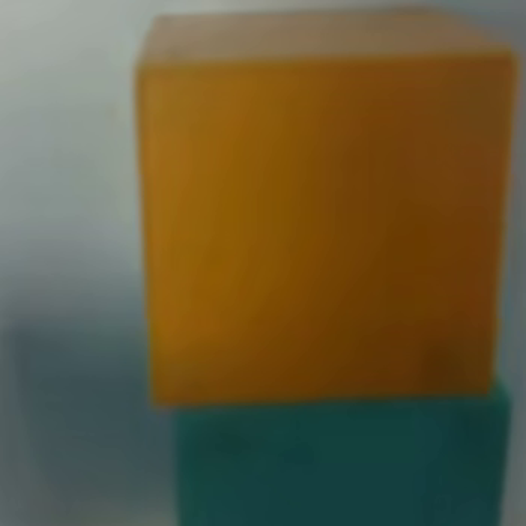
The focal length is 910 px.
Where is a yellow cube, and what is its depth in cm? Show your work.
Position in the image: (323, 152)
Edge pixels: (143, 212), (503, 198)
Span in pixels = √((503 − 143)² + (212 − 198)²) = 360 px
Real span ≈ 4.0 cm
Depth = focal length × real span ÷ span in pixels = 910 × 4.0 ÷ 360 = 10.1 cm
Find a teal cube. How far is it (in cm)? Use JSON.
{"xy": [397, 477], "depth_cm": 11.3}
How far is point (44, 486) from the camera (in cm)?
15.6
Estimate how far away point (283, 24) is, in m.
0.120
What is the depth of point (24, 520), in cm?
15.8
